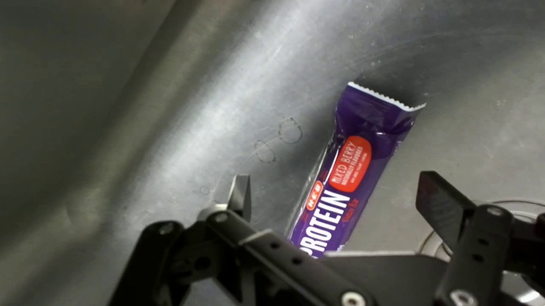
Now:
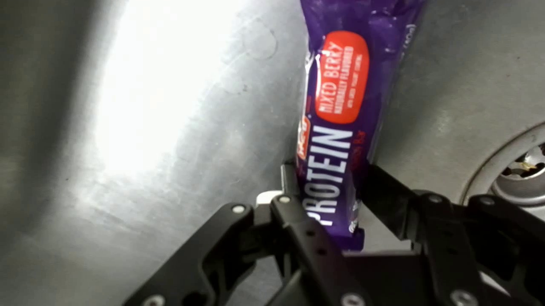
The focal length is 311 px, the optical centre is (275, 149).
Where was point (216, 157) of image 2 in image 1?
hidden
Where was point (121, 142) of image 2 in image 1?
[174, 185]
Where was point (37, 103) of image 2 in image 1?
[123, 153]
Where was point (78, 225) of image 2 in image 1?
[127, 244]
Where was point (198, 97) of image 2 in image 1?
[239, 161]
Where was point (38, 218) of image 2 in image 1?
[100, 236]
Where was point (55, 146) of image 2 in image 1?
[124, 183]
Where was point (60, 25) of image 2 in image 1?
[155, 106]
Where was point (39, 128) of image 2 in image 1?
[118, 170]
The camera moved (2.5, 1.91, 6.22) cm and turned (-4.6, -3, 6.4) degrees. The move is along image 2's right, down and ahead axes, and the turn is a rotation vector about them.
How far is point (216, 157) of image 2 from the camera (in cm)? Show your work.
Same point in image 1: hidden, so can't triangulate
Depth ≈ 17.1 cm
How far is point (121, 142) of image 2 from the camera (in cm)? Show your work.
Same point in image 1: (174, 185)
Lens distortion: small
With the camera's turn undone = (174, 185) rotated by (4.6, 3, -6.4) degrees = (195, 169)
Shift in x = 195 - 121 = 74 px
Pixels from centre = 195 - 275 = -80 px
Depth = (focal length × move right - pixels from centre × move ahead) / shift = (311 × 2.5 - (-80) × 6.22) / 74 = (777.5 - (-497.6)) / 74 = 1275.1 / 74 = 17.2 cm
